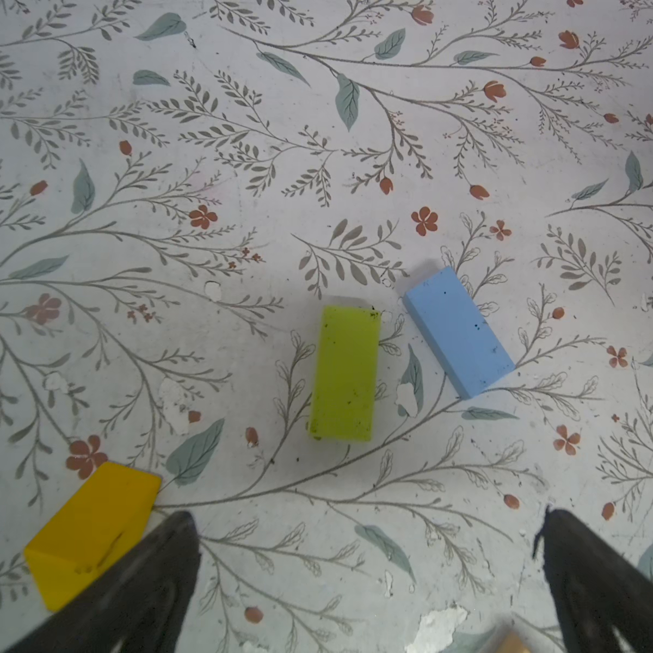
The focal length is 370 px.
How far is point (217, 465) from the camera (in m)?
0.18
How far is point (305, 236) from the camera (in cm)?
21.1
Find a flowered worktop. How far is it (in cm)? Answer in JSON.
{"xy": [392, 142], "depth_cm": 23.1}
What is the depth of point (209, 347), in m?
0.19
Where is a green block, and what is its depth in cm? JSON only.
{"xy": [343, 373], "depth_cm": 17.8}
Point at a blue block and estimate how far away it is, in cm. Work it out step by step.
Pixel: (457, 333)
Opposite edges: (422, 280), (490, 385)
Apparent span = sqrt((490 - 422)**2 + (385 - 280)**2) = 125 px
Real span ~ 6.0 cm
Depth = focal length * real span / apparent span = 370 * 6.0 / 125 = 17.8 cm
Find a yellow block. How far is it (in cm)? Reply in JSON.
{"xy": [91, 531], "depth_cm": 14.9}
